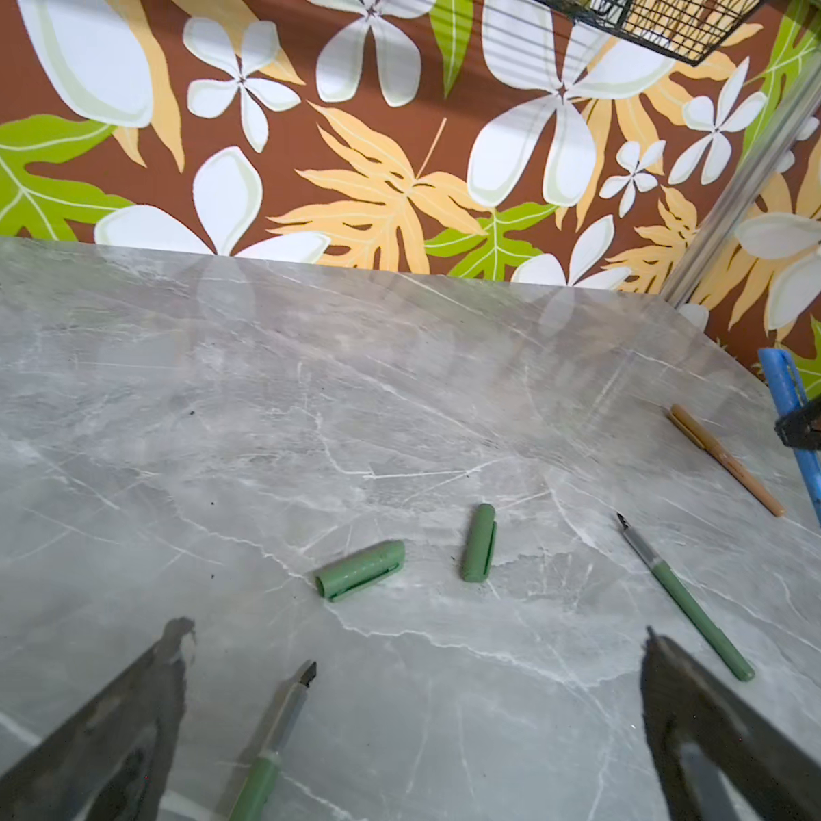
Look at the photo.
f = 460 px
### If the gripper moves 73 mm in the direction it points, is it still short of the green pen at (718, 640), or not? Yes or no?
yes

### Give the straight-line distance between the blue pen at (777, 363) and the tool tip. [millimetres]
336

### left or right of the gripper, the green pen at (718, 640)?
right

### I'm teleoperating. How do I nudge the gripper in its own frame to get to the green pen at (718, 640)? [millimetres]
208 to the right, 181 down, 146 forward

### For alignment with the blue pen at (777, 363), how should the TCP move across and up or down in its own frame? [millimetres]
249 to the right, 27 down

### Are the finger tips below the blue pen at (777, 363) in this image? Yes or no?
yes

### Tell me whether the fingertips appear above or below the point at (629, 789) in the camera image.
above

